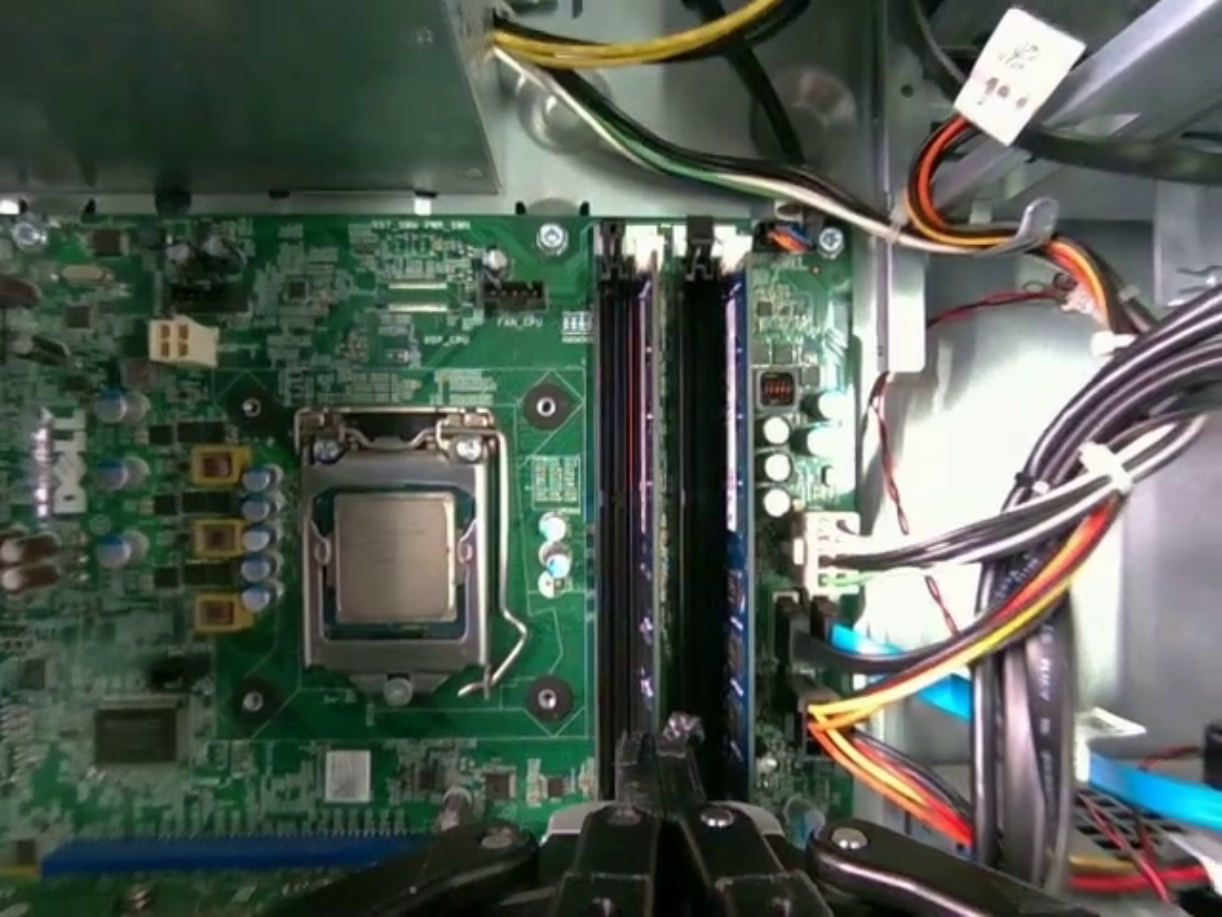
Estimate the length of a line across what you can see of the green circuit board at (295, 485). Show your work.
True span ≈ 15.8 cm
Endpoints: (294, 218), (298, 833)
Span in the image = √((298 - 294)² + (833 - 218)²) = 615 px
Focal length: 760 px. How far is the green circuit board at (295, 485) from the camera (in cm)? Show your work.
Distance from the camera = focal length × true span / span in the image = 760 × 15.8 / 615 = 19.5 cm
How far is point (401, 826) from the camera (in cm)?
19.3
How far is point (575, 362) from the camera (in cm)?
19.6
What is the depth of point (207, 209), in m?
0.201
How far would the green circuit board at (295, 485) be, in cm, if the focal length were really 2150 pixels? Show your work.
Distance from the camera = focal length × true span / span in the image = 2150 × 15.8 / 615 = 55.2 cm
